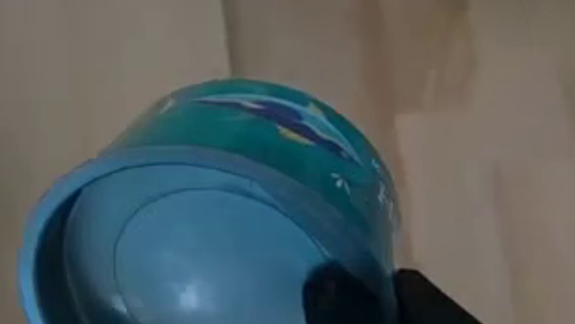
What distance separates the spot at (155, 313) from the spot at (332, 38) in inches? ~9.0 in
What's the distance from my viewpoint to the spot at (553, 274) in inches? ~11.8 in
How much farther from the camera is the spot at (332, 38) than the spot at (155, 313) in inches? ~7.9 in
